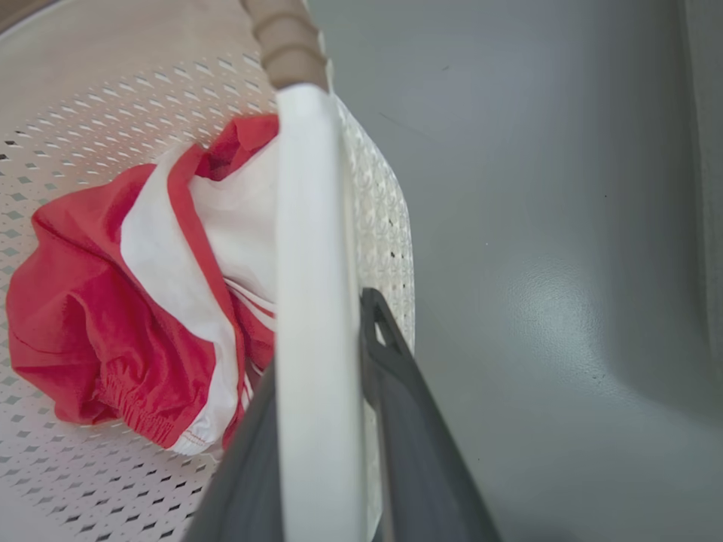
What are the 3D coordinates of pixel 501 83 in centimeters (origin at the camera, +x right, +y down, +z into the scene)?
(7.6, -10.1, 20.4)

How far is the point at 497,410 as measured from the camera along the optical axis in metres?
0.204

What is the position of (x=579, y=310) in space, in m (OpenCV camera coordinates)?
(0.109, 0.020, 0.193)

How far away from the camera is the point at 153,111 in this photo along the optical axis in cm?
17.2

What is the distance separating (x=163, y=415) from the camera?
178 mm

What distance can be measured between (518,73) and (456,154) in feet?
0.170

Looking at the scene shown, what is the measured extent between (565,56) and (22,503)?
1.183 ft

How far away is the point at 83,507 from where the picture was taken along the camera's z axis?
0.558ft

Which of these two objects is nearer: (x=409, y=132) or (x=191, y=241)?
(x=191, y=241)

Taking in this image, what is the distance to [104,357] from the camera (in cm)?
17.6

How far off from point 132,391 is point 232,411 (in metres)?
0.052

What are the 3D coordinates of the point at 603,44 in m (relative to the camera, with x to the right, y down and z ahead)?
(0.123, -0.115, 0.192)

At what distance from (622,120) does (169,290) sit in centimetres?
23.2

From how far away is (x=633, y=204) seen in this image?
188 millimetres

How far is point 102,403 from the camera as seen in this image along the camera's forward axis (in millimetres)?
200

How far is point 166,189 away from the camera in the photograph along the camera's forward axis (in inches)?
6.17

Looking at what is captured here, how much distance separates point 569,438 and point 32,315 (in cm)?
28.8

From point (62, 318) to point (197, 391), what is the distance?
83 millimetres

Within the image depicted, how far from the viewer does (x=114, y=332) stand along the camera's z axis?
17.8 cm
